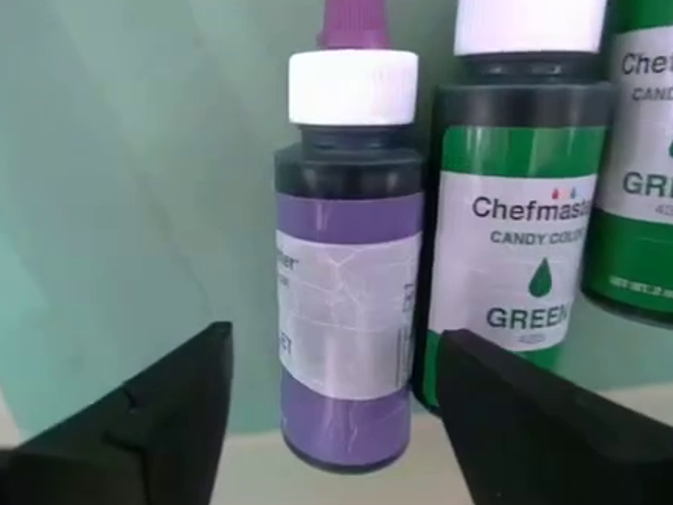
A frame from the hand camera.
Camera distance of the purple colour bottle @ [350, 277]? Answer in a sentence.

The camera is separated from the purple colour bottle @ [350, 277] by 0.112 meters.

Length of the straight line joining the surface at [453, 397] and the purple colour bottle @ [350, 277]? Answer in a sentence.

The direct distance between the surface at [453, 397] and the purple colour bottle @ [350, 277] works out to 0.032 meters.

Please tell me the depth of the surface at [10, 148] as seen from the camera. Answer in a sentence.

The estimated depth of the surface at [10, 148] from the camera is 0.137 meters.

Please verify whether the lens is less than 0.05 meters from the surface at [453, 397]. (Y/N)

N

Estimate the real-world distance between the surface at [417, 235] and the surface at [260, 125]. Answer in a sentence.

Measured point to point, the surface at [417, 235] and the surface at [260, 125] are 0.053 meters apart.

Check whether the distance from the camera to the surface at [417, 235] exceeds 0.058 meters. (Y/N)

Y

Checking: how far is the surface at [463, 288] from the surface at [10, 148]? Answer in a sentence.

The surface at [463, 288] and the surface at [10, 148] sit about 0.130 meters from each other.

